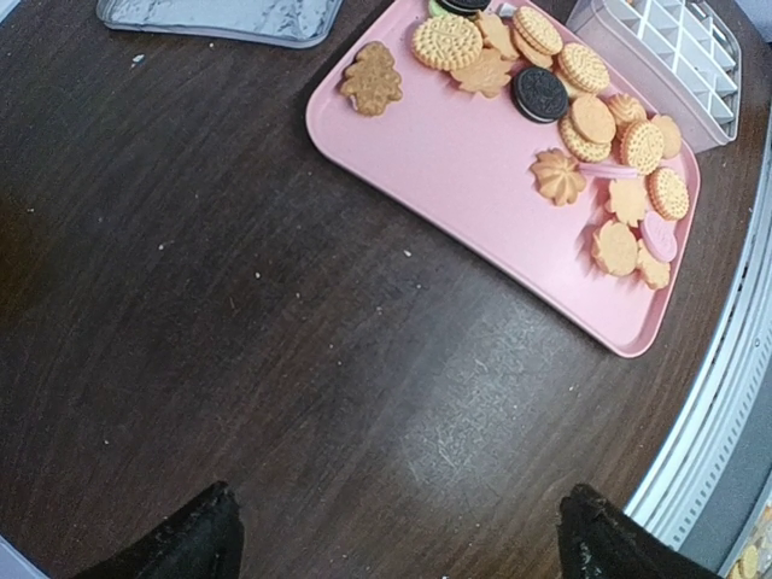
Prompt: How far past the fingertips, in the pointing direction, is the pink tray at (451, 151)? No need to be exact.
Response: 21 centimeters.

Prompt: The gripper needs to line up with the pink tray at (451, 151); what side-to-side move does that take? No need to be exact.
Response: 3 centimeters right.

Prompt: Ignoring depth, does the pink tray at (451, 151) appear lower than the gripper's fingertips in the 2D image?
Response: No.

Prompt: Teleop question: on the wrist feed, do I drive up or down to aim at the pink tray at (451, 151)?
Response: Shift up, then it points at the pink tray at (451, 151).

